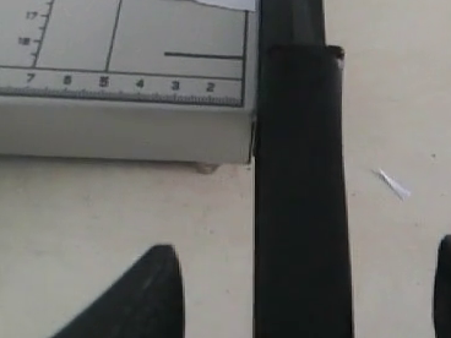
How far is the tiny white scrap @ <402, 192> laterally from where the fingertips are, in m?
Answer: That's 0.033 metres to the right.
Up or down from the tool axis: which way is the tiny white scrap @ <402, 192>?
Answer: Shift down.
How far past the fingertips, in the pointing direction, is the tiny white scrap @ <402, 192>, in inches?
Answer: Close to 3.5 inches.
